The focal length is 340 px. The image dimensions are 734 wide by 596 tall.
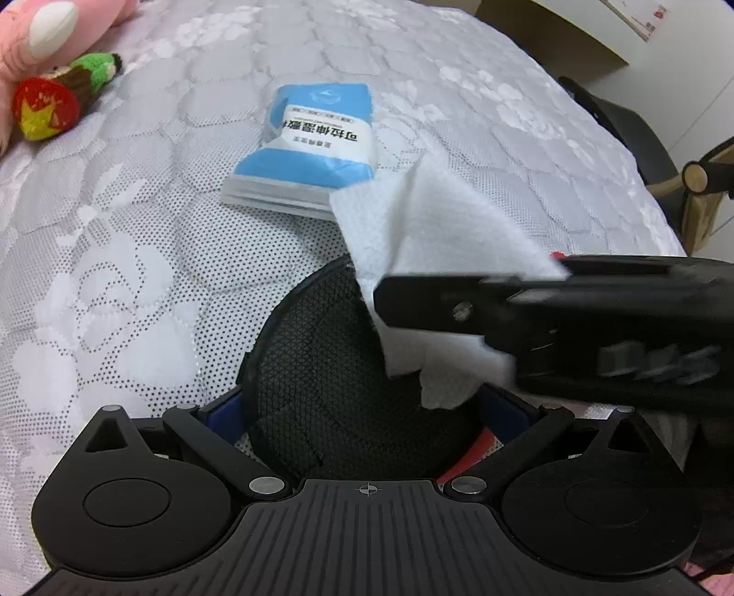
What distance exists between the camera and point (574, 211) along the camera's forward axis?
28.1 cm

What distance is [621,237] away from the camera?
29.3 centimetres

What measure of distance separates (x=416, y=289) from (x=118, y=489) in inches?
3.90

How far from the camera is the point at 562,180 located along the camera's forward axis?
0.299 metres

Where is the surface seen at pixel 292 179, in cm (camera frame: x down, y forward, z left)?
(-6.6, 16.9, 3.9)

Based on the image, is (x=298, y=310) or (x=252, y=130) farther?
(x=252, y=130)

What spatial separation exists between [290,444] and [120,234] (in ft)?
0.504

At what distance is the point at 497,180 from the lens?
0.262 meters

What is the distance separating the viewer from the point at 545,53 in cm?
121.9

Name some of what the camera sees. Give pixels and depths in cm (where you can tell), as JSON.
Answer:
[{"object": "dark chair", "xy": [629, 128], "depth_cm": 57.7}, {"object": "white cloth", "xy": [436, 229]}, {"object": "round black mesh basket", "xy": [320, 366]}, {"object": "small strawberry toy", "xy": [50, 106]}]

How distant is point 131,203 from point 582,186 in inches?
16.30

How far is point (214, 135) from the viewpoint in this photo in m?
0.211

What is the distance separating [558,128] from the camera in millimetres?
357

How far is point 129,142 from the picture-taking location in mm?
190

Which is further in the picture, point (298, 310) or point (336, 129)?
point (336, 129)

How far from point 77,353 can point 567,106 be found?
2.133ft

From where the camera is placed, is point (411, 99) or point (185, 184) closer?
point (185, 184)

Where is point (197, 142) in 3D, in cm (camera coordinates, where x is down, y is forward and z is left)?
(-11.6, 20.5, 12.2)
